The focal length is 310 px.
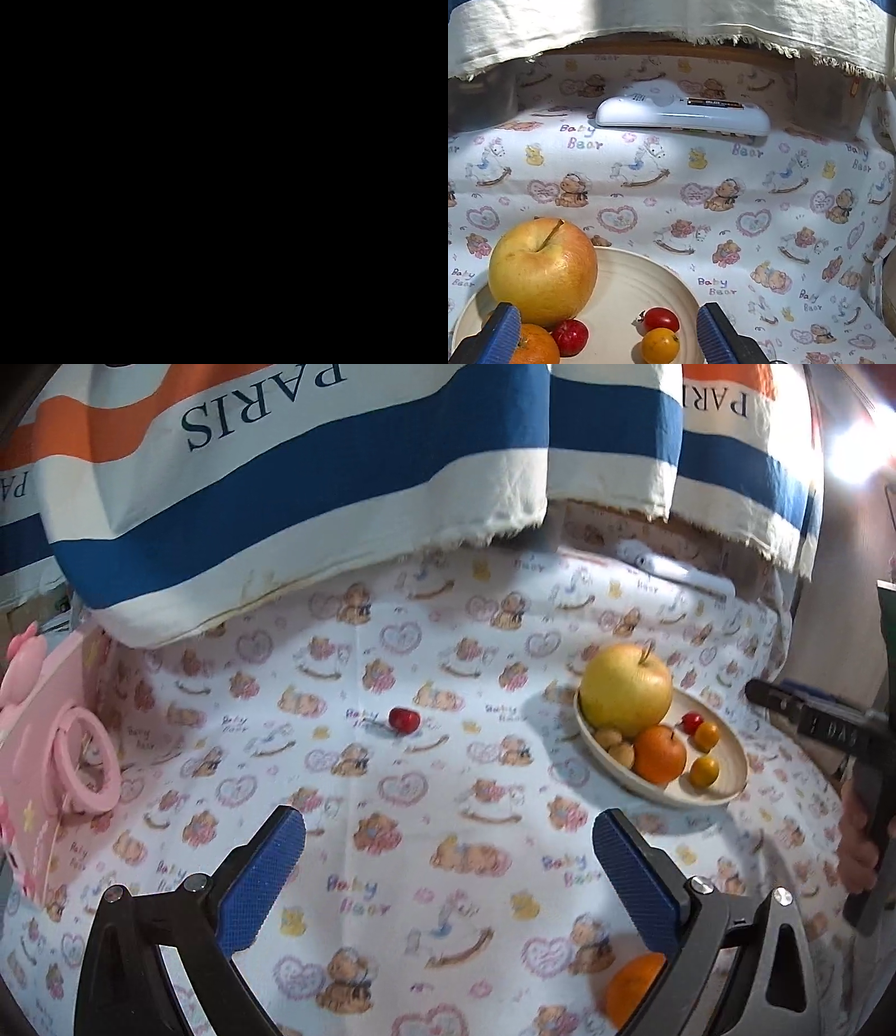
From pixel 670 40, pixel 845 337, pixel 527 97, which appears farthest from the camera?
pixel 670 40

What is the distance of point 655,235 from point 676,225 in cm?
2.3

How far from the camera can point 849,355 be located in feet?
0.724

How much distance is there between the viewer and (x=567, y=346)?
18.5 centimetres

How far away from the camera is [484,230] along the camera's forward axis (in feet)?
0.858

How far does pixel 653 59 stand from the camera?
1.124 ft

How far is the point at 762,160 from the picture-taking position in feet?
0.831

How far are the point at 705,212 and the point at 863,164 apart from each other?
6.87 inches

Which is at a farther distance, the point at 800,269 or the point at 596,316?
the point at 800,269

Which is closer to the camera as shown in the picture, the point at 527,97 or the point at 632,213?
the point at 632,213

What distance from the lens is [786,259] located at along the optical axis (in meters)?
0.309

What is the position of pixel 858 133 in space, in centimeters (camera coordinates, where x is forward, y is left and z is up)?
(28.7, -20.6, 5.9)

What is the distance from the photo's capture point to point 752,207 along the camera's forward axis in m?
0.281

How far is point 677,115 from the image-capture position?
0.765 ft

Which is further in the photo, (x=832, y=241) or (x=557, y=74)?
(x=557, y=74)

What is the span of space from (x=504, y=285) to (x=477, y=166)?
0.114 m

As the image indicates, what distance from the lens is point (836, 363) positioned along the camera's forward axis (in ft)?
0.699

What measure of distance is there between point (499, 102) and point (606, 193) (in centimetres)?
13.9

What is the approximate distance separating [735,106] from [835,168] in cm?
11.7

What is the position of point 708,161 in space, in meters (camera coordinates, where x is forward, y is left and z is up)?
(0.248, -0.030, 0.017)

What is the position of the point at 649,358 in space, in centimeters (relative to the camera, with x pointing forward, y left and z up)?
(18.7, 1.2, -12.1)

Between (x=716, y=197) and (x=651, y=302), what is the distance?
0.108 m

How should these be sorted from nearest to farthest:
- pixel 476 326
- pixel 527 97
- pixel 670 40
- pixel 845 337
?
1. pixel 476 326
2. pixel 845 337
3. pixel 527 97
4. pixel 670 40
